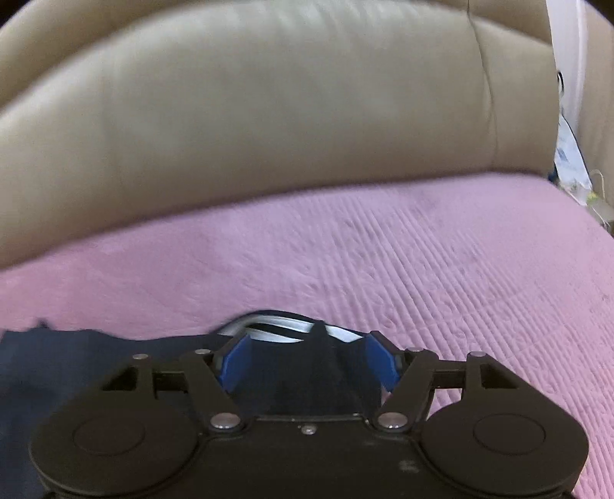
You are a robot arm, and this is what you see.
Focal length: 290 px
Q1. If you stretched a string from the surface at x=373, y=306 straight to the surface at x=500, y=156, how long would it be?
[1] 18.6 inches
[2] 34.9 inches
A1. [1] 18.6 inches

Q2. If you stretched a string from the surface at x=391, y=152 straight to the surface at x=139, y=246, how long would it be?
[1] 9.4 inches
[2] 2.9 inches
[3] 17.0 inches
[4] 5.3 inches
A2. [3] 17.0 inches

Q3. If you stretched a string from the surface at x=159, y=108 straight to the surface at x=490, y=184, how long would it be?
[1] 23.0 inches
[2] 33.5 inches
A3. [1] 23.0 inches

